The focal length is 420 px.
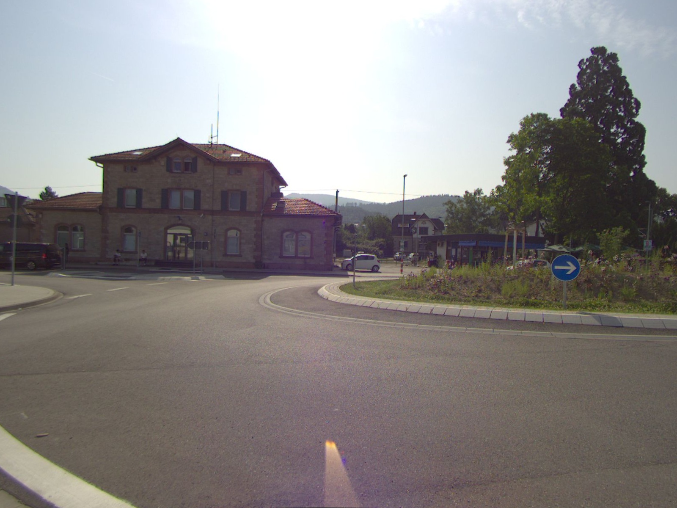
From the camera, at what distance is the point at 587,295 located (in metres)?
11.7

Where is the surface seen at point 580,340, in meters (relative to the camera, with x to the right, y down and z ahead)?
(4.01, 1.38, 7.05)

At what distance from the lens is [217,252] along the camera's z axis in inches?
1383

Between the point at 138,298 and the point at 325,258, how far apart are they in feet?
72.9

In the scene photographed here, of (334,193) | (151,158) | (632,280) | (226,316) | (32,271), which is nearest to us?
(226,316)

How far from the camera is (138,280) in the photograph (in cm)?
2141

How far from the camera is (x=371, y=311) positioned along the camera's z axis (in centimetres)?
1025

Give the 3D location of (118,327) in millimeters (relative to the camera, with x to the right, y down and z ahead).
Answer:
(-4705, 1499, 8728)

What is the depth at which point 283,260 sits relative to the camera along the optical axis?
3542cm

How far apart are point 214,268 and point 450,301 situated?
79.1 feet

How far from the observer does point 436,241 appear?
4921cm

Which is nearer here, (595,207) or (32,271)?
(32,271)

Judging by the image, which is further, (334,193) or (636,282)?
(334,193)

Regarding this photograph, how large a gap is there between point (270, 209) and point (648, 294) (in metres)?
27.7

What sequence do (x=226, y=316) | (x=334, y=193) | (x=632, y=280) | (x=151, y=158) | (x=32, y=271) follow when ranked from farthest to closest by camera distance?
(x=334, y=193), (x=151, y=158), (x=32, y=271), (x=632, y=280), (x=226, y=316)

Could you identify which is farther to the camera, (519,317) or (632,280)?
(632,280)

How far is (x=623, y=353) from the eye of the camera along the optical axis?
626 centimetres

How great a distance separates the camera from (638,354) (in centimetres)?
619

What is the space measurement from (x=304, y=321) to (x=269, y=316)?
3.73ft

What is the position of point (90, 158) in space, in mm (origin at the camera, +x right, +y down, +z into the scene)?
(-20913, -7723, 34475)

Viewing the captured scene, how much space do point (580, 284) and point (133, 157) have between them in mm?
33876

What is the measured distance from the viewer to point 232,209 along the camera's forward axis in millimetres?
34928

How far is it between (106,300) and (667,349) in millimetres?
14313
